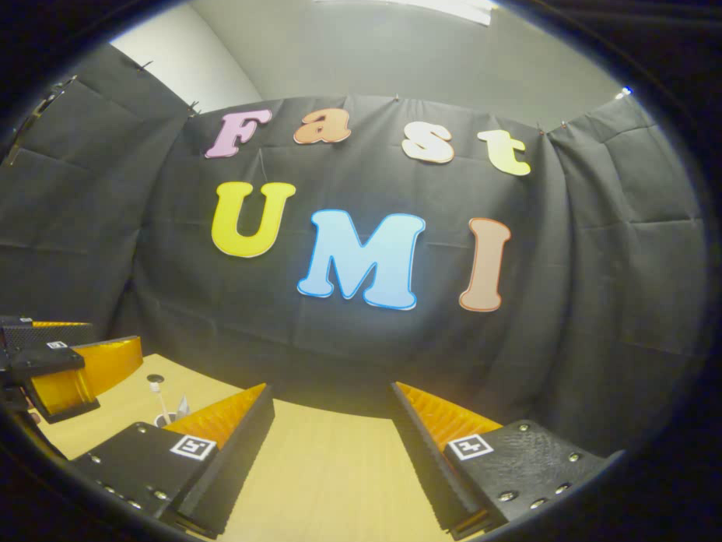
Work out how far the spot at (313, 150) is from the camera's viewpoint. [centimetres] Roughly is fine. about 74 cm
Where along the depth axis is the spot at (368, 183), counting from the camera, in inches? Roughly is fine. about 27 in
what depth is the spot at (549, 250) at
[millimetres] about 595 mm
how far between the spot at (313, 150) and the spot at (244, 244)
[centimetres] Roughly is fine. about 42 cm
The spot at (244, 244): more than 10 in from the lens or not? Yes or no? yes
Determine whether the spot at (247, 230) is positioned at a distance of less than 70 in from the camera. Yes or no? yes
